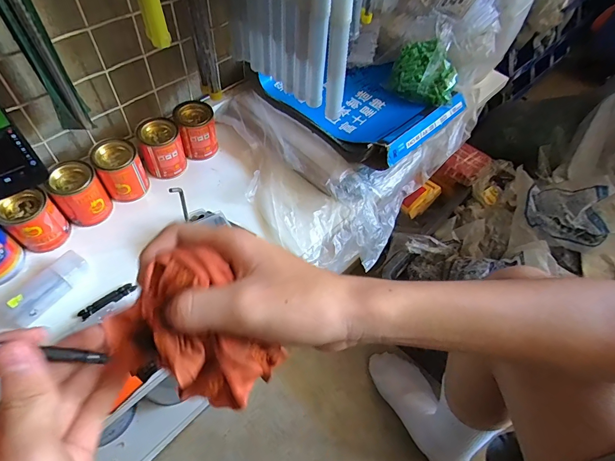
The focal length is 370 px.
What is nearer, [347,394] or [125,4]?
[125,4]

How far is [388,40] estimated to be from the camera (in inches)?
25.15

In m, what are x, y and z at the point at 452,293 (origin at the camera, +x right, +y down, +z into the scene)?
(0.095, 0.041, 0.241)

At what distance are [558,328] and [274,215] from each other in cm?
35.4

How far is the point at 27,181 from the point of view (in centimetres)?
41.8

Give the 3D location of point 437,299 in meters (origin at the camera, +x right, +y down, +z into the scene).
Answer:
(0.083, 0.044, 0.236)

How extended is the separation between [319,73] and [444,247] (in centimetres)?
45.2

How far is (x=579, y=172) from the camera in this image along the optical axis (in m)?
0.820

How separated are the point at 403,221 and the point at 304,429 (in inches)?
19.95

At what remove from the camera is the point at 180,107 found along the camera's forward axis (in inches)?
20.73

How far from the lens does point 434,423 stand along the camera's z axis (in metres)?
0.622

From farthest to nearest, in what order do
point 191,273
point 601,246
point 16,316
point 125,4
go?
point 601,246 → point 125,4 → point 16,316 → point 191,273

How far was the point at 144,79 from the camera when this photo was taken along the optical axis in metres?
0.503

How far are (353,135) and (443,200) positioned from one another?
0.492 metres

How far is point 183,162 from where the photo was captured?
547 millimetres

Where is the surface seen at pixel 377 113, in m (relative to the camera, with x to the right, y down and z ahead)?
(0.110, -0.184, 0.581)

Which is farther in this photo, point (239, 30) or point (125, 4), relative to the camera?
point (239, 30)

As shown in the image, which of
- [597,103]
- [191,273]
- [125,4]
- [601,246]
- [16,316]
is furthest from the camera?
[597,103]

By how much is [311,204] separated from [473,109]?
0.347 meters

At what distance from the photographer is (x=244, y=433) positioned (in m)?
0.679

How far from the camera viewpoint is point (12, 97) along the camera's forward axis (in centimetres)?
39.7

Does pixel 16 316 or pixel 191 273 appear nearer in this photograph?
pixel 191 273

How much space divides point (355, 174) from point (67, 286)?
0.391 meters
